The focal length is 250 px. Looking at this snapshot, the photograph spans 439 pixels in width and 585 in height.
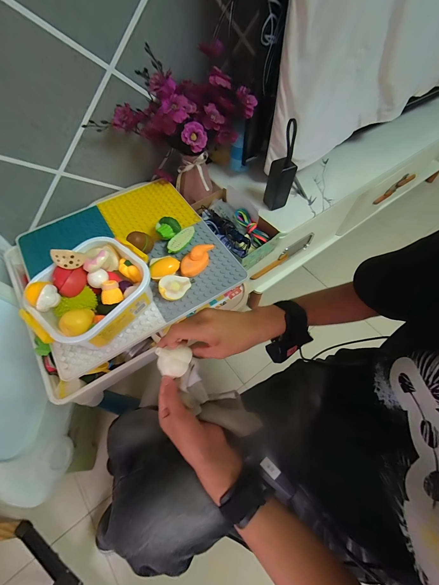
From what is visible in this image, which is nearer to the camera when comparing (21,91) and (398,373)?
(398,373)

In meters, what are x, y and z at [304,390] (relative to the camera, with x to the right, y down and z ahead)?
(0.146, 0.169, 0.432)

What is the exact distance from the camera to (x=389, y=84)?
695 millimetres

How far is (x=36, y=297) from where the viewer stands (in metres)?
0.422

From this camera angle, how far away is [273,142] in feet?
2.192

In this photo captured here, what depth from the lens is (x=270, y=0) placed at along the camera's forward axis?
17.74 inches

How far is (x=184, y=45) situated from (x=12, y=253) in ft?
2.050

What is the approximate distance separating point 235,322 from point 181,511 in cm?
23.6

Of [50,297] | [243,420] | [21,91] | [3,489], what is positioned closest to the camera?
[243,420]

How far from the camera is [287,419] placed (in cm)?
41.5

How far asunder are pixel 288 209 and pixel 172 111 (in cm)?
39.2

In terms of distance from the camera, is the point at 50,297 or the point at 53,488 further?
the point at 53,488

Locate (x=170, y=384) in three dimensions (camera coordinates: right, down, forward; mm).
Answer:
(-67, 125, 343)

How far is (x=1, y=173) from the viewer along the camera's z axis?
54.1cm

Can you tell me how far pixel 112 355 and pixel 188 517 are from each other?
0.960 ft

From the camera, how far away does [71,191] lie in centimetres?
65.5

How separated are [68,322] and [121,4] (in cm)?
60.3

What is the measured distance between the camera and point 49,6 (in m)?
0.422

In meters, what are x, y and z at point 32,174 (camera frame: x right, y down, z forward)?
(-0.428, -0.272, 0.576)

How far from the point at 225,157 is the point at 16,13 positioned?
0.527 meters

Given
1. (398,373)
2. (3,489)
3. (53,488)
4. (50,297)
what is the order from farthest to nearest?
(53,488) > (3,489) > (50,297) > (398,373)

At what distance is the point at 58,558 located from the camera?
0.667 metres

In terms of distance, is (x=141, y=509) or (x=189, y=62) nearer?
(x=141, y=509)
